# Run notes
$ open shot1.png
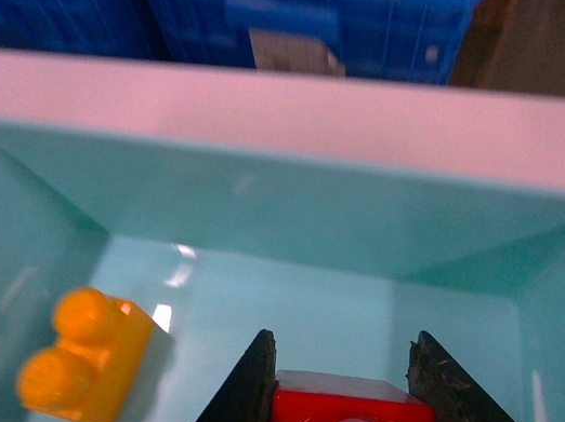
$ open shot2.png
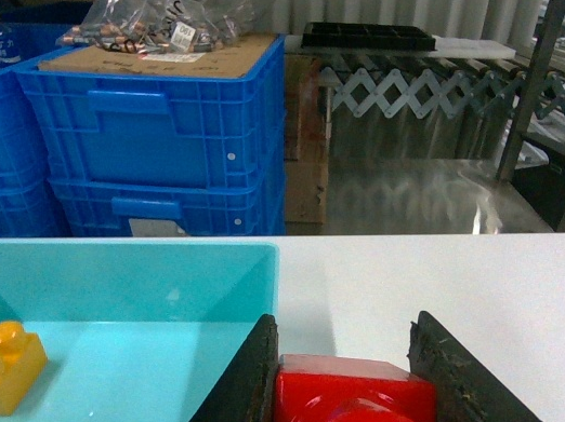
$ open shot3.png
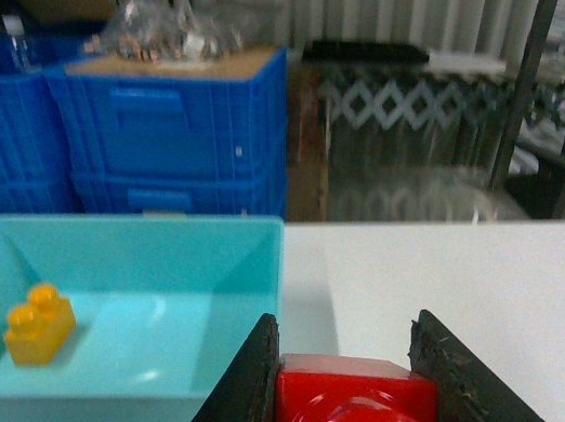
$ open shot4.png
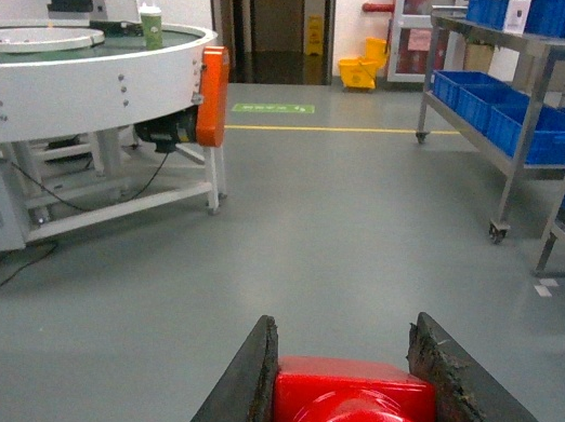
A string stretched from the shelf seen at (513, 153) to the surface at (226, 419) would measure 2224 mm.
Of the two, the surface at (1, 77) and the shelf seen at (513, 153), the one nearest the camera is the surface at (1, 77).
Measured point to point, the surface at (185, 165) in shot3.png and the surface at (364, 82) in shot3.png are 982 mm apart.
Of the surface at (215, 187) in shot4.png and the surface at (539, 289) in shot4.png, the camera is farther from the surface at (215, 187) in shot4.png.
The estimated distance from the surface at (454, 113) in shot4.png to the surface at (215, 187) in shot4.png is 1515 mm.
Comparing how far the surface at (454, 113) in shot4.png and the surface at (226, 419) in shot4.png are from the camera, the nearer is the surface at (226, 419) in shot4.png.
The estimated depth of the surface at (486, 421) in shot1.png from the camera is 65 mm.
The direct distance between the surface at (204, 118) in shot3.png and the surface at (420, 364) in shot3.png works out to 615 mm.
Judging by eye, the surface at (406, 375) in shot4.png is 87 mm from the camera.
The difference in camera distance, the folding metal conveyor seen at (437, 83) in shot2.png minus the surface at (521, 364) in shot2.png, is 1027 mm.
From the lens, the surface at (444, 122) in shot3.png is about 1560 mm away.
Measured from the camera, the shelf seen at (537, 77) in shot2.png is 1193 mm away.
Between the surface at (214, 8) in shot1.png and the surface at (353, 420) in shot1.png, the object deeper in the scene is the surface at (214, 8) in shot1.png.
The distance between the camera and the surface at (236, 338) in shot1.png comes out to 269 mm.
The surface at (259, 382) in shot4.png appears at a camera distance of 71 mm.
